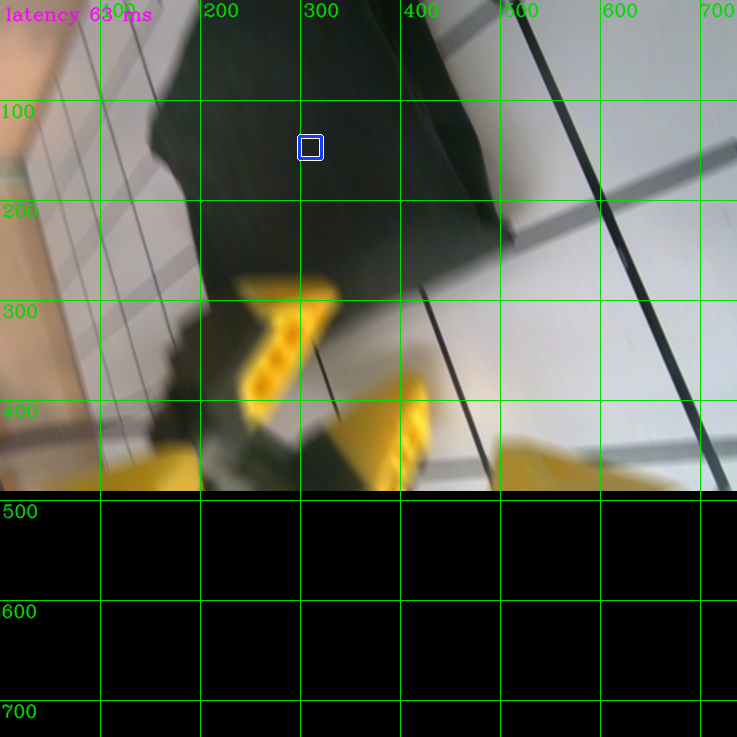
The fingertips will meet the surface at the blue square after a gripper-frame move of 1.7 cm left, 0.9 cm up and 23.5 cm forward.
